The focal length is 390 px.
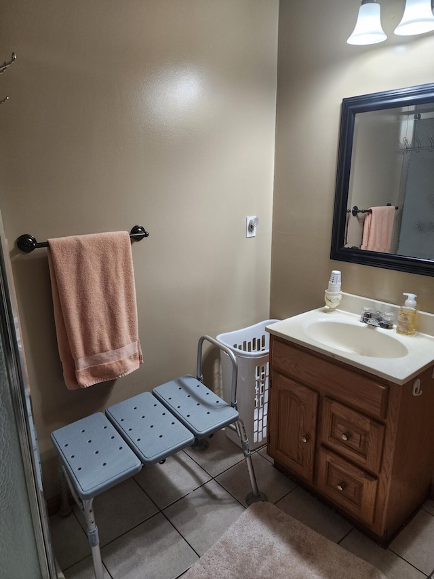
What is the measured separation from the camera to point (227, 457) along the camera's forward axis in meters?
1.93

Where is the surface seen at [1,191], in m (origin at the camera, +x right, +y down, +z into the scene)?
(-0.72, -0.33, 1.29)

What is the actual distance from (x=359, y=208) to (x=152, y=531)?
160 centimetres

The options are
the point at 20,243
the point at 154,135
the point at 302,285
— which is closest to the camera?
the point at 20,243

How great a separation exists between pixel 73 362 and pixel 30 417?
575mm

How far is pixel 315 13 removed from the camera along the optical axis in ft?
5.66

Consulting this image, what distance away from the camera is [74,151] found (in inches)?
55.7

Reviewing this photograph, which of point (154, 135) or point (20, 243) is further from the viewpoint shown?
point (154, 135)

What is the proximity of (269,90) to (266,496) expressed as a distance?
1910 mm

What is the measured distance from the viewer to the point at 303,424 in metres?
1.61

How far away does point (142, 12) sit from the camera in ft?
4.82

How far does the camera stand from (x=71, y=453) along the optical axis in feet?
4.47

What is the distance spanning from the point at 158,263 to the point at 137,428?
2.29ft

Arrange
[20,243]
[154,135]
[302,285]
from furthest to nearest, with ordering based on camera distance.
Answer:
[302,285] > [154,135] > [20,243]

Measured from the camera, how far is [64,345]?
1487 millimetres

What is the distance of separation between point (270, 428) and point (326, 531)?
45 cm

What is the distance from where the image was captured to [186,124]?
1.68m

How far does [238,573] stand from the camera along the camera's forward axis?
137 cm

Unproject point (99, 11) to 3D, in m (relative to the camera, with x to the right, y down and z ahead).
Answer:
(-0.42, -0.98, 1.37)

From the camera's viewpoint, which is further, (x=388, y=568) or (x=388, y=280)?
(x=388, y=280)

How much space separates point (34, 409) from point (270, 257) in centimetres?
137

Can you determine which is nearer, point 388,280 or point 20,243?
point 20,243

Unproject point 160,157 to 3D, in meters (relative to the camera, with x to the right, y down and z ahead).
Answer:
(-0.24, -0.56, 1.64)
